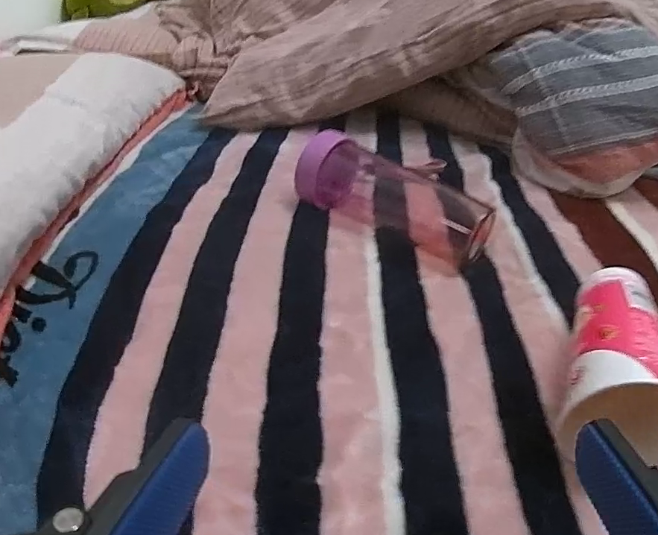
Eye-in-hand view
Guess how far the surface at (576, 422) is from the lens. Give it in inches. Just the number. 8.2
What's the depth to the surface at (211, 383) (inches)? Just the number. 10.3
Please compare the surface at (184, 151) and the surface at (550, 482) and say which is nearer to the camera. surface at (550, 482)
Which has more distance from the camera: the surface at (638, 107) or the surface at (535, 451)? surface at (638, 107)
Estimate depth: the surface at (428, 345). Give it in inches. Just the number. 11.4
